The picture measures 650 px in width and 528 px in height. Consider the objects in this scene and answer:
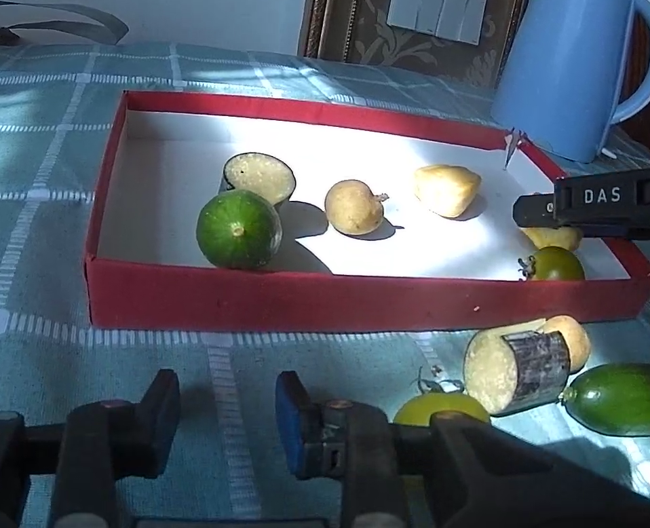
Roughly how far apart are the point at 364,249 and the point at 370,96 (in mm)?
319

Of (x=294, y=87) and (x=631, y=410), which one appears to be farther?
(x=294, y=87)

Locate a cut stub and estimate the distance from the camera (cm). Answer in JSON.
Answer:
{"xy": [515, 374], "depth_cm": 17.8}

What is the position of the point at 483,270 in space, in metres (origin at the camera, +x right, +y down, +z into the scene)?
(0.092, 0.004, 0.282)

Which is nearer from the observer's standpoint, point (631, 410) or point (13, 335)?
point (13, 335)

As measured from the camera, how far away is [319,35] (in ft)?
2.224

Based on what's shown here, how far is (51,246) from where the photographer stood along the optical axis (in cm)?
20.9

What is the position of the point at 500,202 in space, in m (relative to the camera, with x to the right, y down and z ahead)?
(0.133, -0.045, 0.362)

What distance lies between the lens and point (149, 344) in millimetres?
182

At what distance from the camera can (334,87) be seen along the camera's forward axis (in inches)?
20.41

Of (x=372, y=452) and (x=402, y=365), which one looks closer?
(x=372, y=452)

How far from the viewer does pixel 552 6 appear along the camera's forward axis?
1.603ft

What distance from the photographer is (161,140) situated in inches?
12.36

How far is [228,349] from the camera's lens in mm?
192

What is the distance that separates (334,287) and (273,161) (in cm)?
8.8

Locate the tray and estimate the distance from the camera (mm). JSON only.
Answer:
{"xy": [315, 313], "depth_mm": 200}

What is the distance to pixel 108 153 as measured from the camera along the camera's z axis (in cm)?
23.6

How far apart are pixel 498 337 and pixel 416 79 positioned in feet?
1.752

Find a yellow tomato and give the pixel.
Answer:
[437,404]

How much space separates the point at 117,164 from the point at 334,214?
123 mm

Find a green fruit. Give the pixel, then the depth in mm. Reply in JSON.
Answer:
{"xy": [634, 400], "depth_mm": 184}
